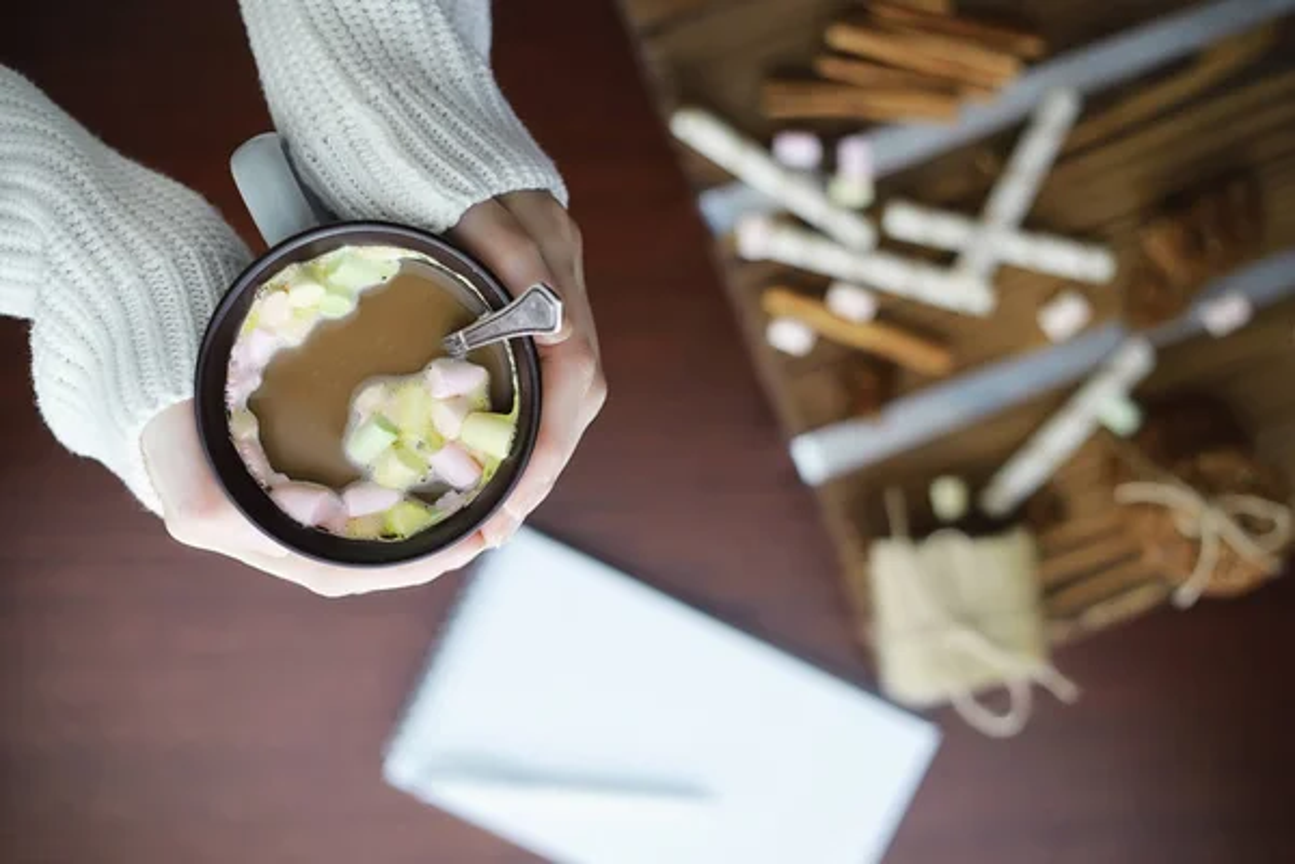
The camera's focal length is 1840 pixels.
Operator: Please identify which of the metal spoon and the cinnamon stick at x=927, y=55 is nearest the camera. Answer in a sentence.
Robot: It's the metal spoon.
Operator: Jaw opening for the dark ceramic mug? A rough figure will do. Tell me briefly.
Robot: About 9 centimeters across.
Operator: What depth would a depth sensor at the camera report for the dark ceramic mug? A rough figure will do. Tell me briefly.
Robot: 49 centimeters, roughly.
Operator: How long is the cinnamon stick at x=927, y=55 in reality? A rough figure will do. Answer in a sentence.
Robot: It's about 8 centimeters long.
